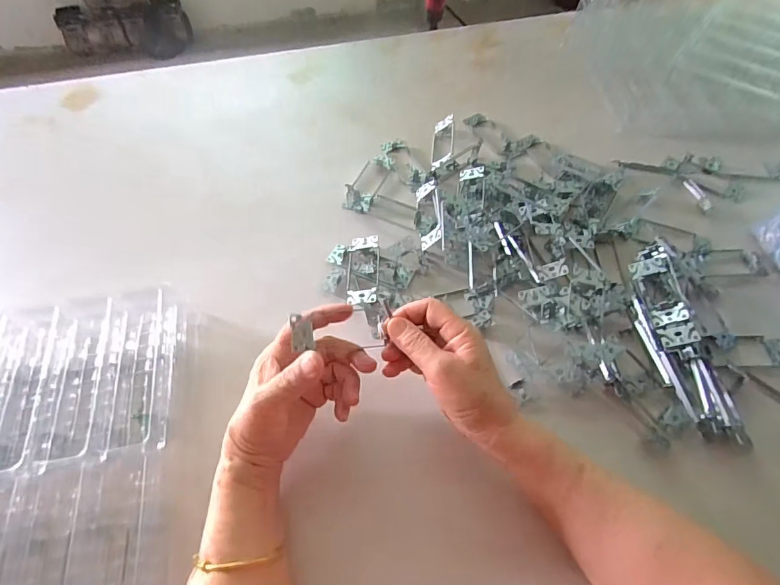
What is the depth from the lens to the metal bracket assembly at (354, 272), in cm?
52.4
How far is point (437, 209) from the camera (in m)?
0.552
